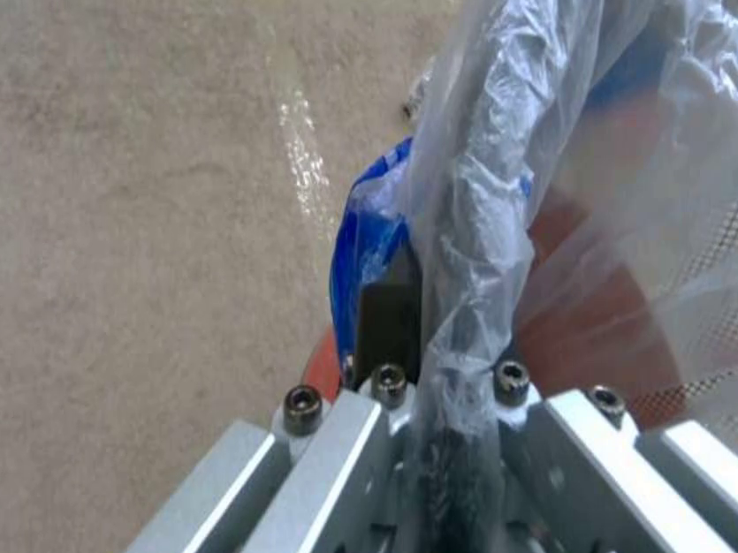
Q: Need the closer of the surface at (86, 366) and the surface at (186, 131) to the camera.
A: surface at (86, 366)
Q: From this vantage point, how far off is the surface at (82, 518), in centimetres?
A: 35.1
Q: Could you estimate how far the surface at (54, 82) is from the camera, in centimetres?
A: 45.8
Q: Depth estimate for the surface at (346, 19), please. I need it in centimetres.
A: 63.8
